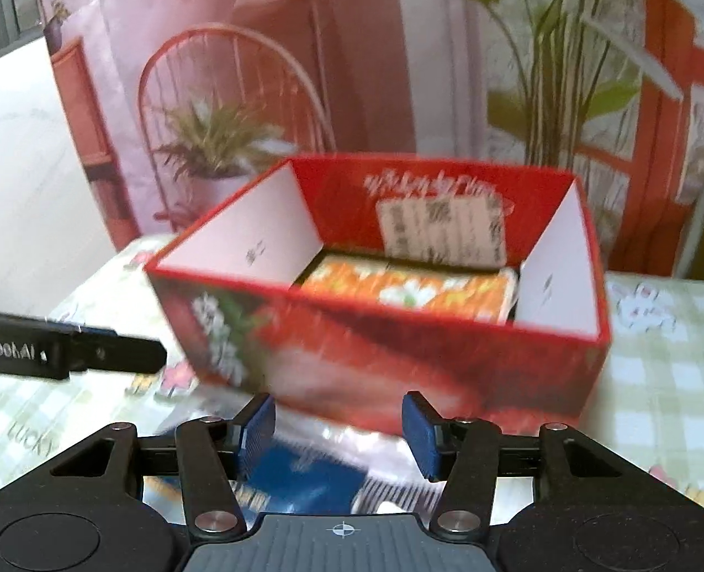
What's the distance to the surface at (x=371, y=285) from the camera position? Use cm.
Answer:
43.9cm
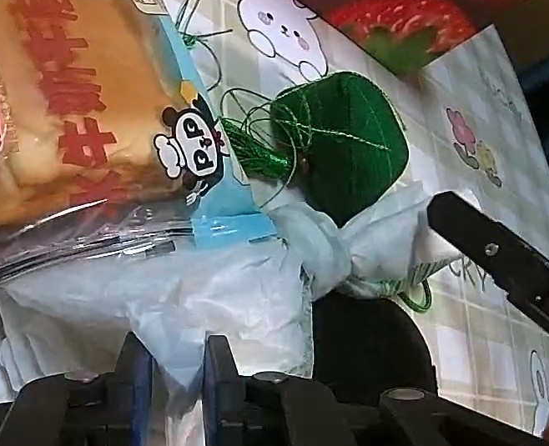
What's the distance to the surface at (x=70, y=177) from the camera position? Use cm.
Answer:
13.2cm
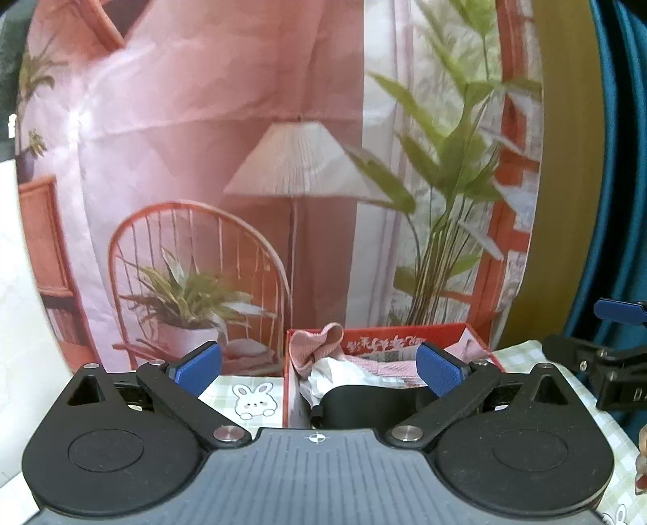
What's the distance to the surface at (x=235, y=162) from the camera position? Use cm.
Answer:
44.6cm
